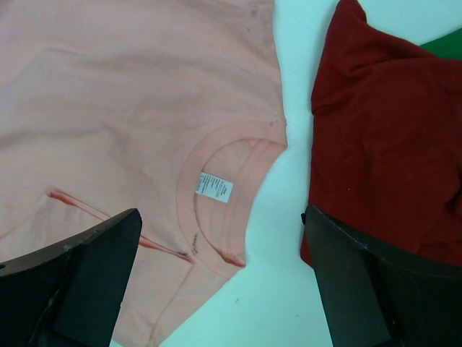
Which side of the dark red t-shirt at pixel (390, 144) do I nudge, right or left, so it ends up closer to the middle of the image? right
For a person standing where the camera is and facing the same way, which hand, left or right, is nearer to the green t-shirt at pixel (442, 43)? right
